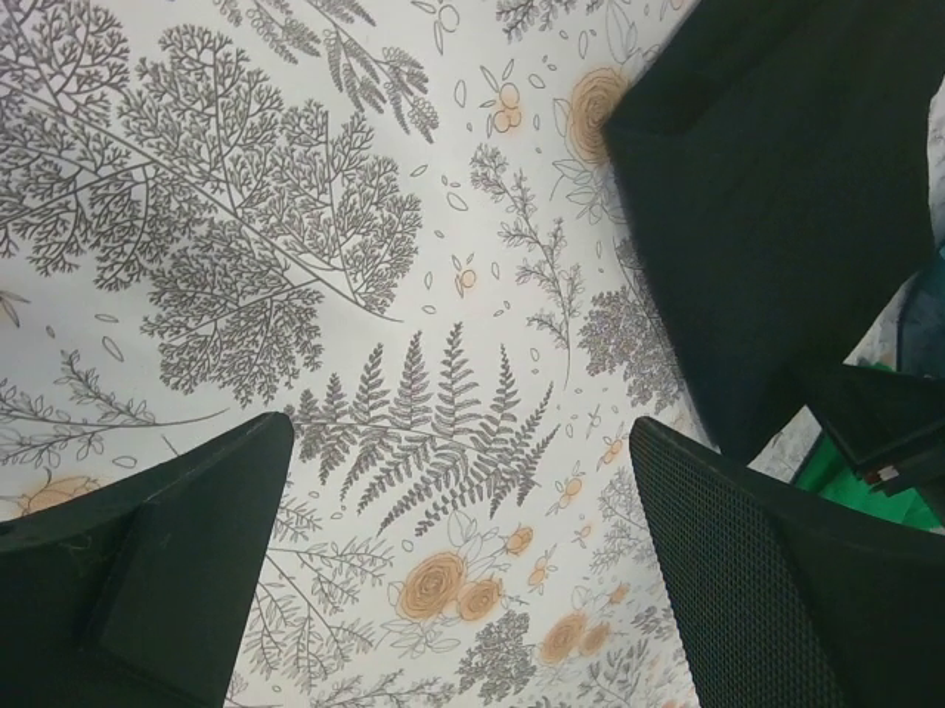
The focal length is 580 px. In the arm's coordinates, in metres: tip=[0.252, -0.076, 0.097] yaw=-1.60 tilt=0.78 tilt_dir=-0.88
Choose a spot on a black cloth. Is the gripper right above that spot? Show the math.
Black cloth: at (765, 143)
Spot straight below the gripper: (322, 339)
Offset right in the image ≈ 0.247 m
Offset up in the image ≈ 0.064 m
Image right, in the arm's axes = (cos(yaw), sin(yaw)) = (cos(-1.60), sin(-1.60)) = (-0.029, -1.000)
Image up, in the arm's axes = (-sin(yaw), cos(yaw)) = (1.000, -0.029)
Move = offset right × image right + offset up × image up = 0.247 × (-0.029, -1.000) + 0.064 × (1.000, -0.029) = (0.057, -0.249) m
Goal = tip + move = (0.252, -0.076) + (0.057, -0.249) = (0.309, -0.325) m
Length of the move = √(0.057² + (-0.249)²) = 0.255 m
Lined up (within 0.02 m)? 0.255 ≥ 0.02, so no
